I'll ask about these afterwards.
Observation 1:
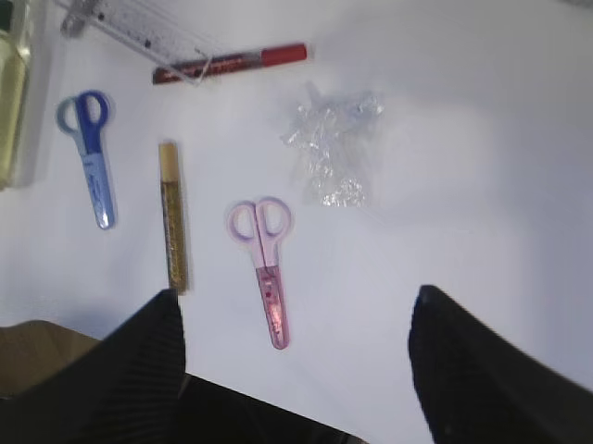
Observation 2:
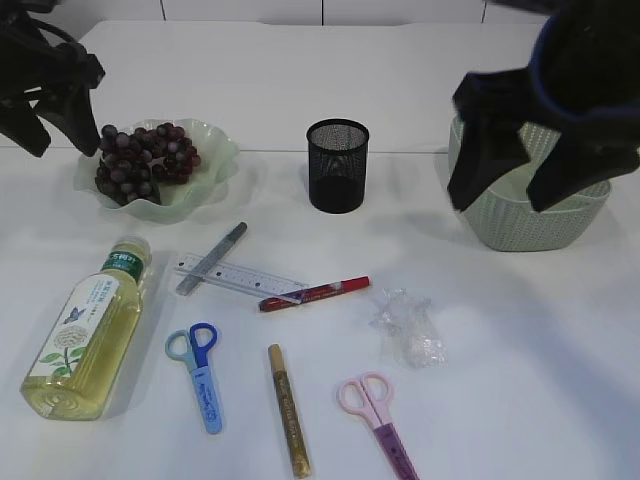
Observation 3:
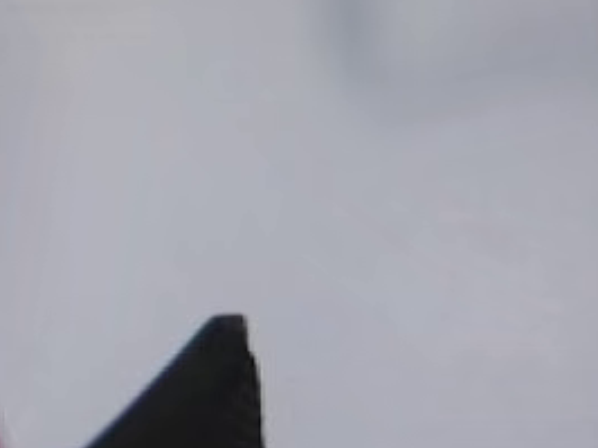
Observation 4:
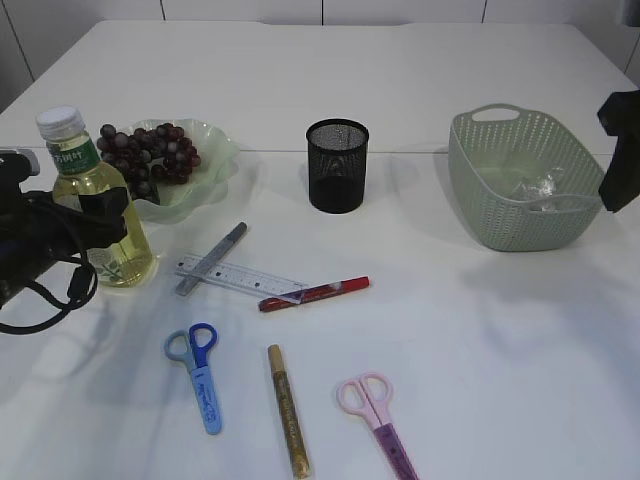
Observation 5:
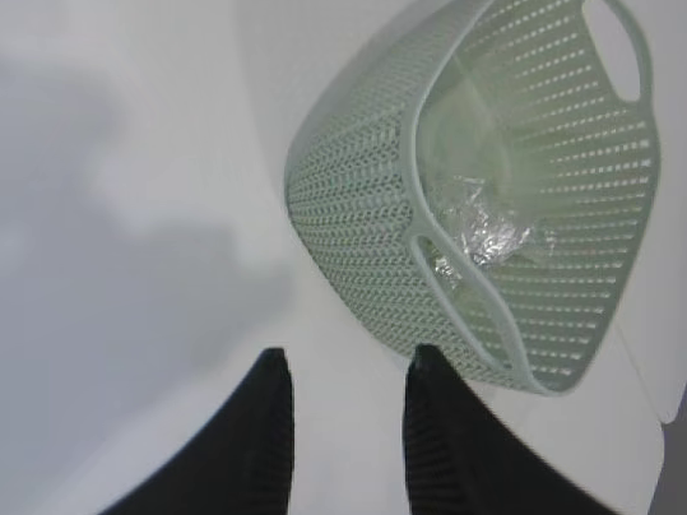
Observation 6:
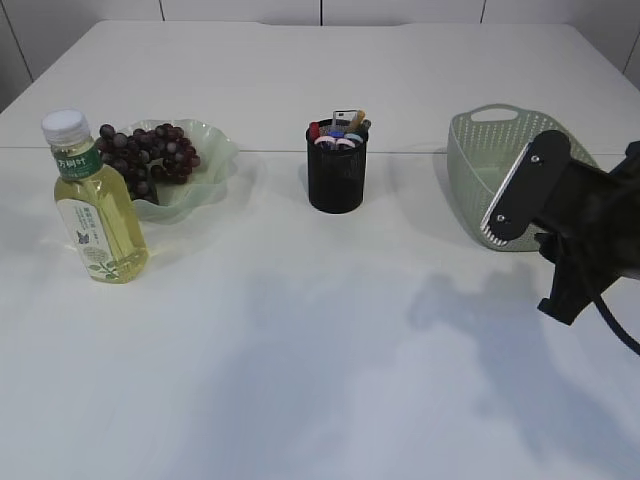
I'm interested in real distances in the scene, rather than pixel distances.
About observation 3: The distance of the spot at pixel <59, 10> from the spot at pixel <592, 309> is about 7.2 in.
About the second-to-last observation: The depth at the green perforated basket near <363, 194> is 9.0 in.
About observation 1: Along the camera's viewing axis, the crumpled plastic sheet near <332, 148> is 13.7 in out.
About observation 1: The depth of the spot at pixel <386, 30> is 13.0 in.
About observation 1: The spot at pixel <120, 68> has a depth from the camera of 15.5 in.
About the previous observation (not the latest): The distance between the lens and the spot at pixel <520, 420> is 15.2 in.
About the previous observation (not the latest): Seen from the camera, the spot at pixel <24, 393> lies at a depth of 8.2 in.
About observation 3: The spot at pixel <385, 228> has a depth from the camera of 13.1 in.
